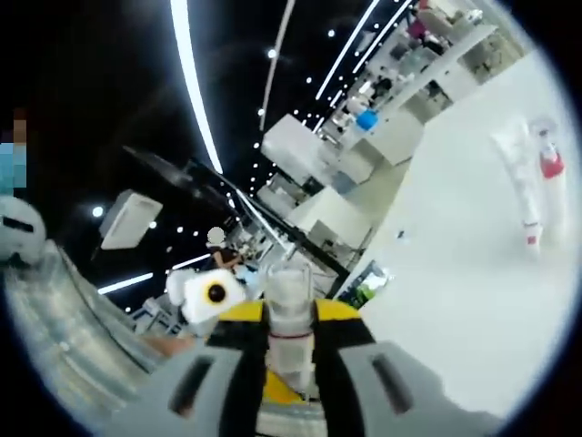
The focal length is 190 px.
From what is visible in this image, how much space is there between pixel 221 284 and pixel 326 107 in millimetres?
6166

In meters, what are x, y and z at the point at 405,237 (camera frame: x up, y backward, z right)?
(-0.054, -0.424, 0.294)

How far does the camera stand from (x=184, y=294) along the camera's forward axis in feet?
0.566

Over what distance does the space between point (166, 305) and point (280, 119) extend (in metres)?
6.001

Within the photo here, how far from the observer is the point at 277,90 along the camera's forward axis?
11.257ft

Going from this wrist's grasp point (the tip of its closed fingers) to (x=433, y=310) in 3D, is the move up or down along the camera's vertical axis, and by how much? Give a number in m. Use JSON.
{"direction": "down", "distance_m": 0.098}

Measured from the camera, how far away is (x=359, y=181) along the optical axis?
3605 millimetres

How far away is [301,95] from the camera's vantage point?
4334mm

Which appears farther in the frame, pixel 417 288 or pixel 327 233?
pixel 327 233

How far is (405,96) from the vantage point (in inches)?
72.01

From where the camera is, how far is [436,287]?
0.243 meters

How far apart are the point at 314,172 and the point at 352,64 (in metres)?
3.847

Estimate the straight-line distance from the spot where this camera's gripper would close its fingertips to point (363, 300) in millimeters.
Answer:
344

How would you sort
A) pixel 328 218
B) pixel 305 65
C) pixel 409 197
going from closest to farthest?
pixel 409 197, pixel 328 218, pixel 305 65

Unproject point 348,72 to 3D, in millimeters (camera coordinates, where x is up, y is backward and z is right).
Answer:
(4476, -4464, 1805)

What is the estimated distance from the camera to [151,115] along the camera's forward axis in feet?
5.012

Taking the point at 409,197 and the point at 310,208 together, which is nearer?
the point at 409,197

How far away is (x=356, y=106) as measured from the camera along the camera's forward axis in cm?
413.9

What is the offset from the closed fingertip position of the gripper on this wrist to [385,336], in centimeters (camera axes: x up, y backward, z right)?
(-16.4, -13.7, 16.1)

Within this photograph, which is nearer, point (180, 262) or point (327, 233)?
point (327, 233)

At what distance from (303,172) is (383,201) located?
267.5cm

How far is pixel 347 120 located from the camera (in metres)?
4.869

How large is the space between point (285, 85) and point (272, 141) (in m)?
1.437

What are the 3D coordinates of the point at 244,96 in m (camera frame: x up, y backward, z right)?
(2.101, -2.804, -0.819)

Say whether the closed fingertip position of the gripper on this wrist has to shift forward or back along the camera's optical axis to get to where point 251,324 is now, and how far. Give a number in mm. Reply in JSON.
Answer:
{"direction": "back", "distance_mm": 49}

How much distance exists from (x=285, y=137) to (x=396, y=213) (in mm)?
4363

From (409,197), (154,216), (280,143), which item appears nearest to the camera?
(409,197)
